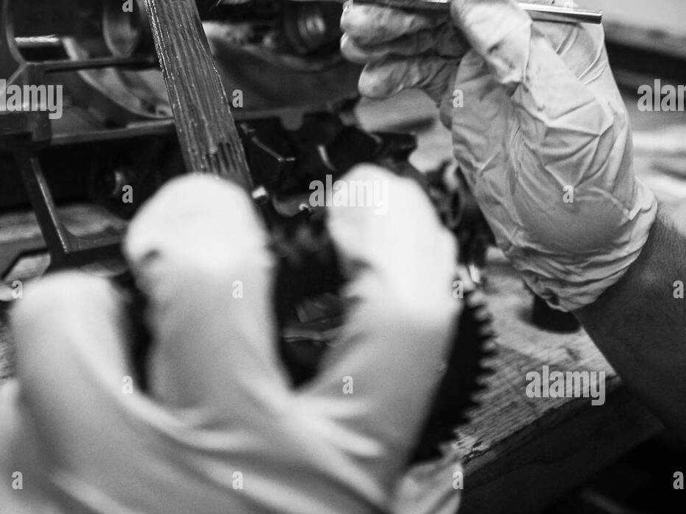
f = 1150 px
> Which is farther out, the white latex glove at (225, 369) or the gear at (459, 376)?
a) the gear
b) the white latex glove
a
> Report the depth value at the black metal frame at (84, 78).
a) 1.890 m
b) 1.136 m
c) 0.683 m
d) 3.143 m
c
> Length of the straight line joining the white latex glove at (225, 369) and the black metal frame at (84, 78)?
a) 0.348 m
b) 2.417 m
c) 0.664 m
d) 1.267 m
a
